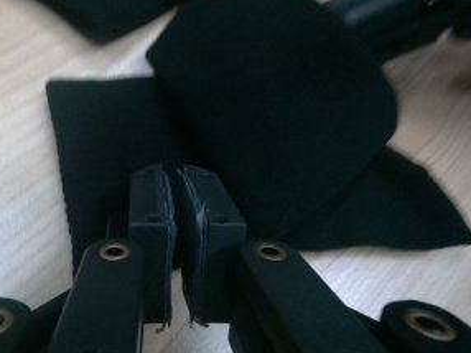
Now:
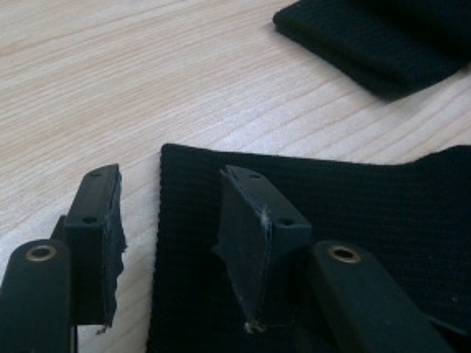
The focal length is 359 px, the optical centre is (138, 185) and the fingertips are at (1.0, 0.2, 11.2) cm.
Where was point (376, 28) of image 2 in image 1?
out of view
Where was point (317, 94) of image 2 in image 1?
[30, 45]
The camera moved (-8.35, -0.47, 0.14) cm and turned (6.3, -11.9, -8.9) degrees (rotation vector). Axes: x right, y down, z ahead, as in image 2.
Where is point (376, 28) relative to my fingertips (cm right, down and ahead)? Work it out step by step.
Match in image 1: out of view, so can't triangulate
Depth by eye ≈ 17.0 cm
Right of the camera = (x - centre x) × depth / focal length = (376 - 138) × 17.0 / 359 = 11.3 cm
Down from the camera = (y - centre y) × depth / focal length = (28 - 185) × 17.0 / 359 = -7.4 cm
Offset = (right, down, depth) - fingertips = (11.3, -7.4, 17.0) - (1.0, 0.2, 11.2) = (10.3, -7.6, 5.8) cm
Is that point where the fingertips would close? no
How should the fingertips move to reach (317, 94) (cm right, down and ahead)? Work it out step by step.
Match in image 1: (30, 45)
Lens distortion: small
With the camera's turn undone = (30, 45) rotated by (-6.3, 11.9, 8.9) degrees = (128, 84)
Shift in x = 128 - 317 = -189 px
Pixels from centre = 128 - 138 = -10 px
Depth = (focal length × move right - pixels from centre × move ahead) / shift = (359 × (-8.35) - (-10) × 0.14) / (-189) = (-2997.65 - (-1.4)) / (-189) = -2996.25 / (-189) = 15.9 cm
Right of the camera = (x - centre x) × depth / focal length = (317 - 138) × 15.9 / 359 = 7.9 cm
Down from the camera = (y - centre y) × depth / focal length = (94 - 185) × 15.9 / 359 = -4.0 cm
Offset = (right, down, depth) - fingertips = (7.9, -4.0, 15.9) - (1.0, 0.2, 11.2) = (6.9, -4.2, 4.7) cm
Is that point where the fingertips would close? no
